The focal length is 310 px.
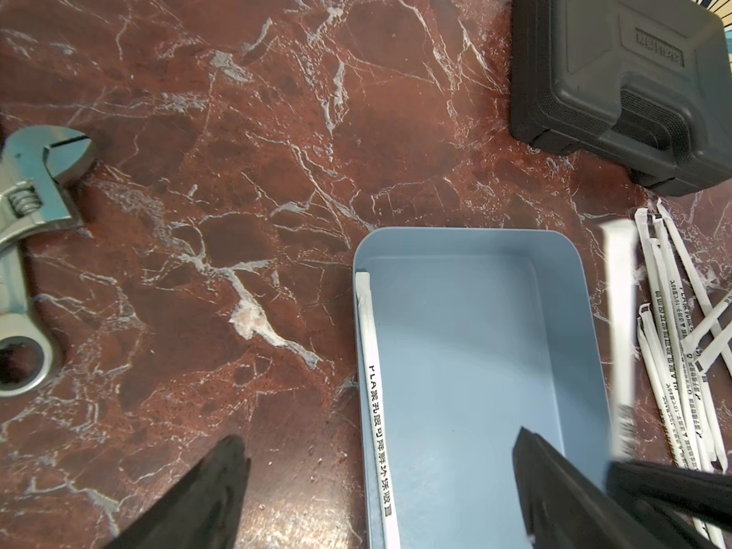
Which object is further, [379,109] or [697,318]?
[697,318]

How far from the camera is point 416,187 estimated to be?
260mm

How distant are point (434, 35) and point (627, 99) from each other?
0.186 metres

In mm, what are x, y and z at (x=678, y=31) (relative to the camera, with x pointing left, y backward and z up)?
(-310, -287, 225)

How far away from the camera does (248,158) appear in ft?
0.760

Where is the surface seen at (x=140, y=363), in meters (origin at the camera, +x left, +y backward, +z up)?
(0.136, -0.193, -0.050)

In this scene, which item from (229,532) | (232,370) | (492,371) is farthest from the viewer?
(492,371)

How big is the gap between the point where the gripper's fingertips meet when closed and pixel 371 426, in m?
0.121

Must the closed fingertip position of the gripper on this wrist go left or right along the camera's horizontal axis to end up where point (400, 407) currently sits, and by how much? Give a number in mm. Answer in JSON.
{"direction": "right", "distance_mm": 20}

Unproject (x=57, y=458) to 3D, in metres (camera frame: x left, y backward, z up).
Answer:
(0.168, -0.177, -0.094)

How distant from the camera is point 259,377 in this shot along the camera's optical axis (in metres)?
0.206

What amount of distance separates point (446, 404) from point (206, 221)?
0.209 meters

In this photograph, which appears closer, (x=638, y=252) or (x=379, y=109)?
(x=379, y=109)

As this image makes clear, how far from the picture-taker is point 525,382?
245 millimetres

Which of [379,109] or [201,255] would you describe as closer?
[201,255]

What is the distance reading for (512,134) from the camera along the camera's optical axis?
29.0 centimetres

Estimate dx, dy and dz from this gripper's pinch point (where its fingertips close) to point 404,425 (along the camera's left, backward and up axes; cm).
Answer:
(-2.2, -11.6, -4.7)

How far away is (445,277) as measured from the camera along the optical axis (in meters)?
0.246

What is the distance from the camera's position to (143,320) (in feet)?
0.649

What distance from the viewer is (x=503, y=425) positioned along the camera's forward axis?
0.233 m

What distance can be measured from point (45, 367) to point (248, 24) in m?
0.260

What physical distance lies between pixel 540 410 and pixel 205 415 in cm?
24.7

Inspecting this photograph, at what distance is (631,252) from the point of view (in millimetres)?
307

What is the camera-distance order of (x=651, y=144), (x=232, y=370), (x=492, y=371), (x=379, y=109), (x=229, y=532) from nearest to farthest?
(x=229, y=532) < (x=232, y=370) < (x=492, y=371) < (x=379, y=109) < (x=651, y=144)

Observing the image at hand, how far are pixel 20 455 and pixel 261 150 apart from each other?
21.6 cm

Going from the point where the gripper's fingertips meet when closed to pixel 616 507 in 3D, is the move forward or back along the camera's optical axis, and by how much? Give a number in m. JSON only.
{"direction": "back", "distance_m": 0.034}

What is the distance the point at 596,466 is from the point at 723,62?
398 mm
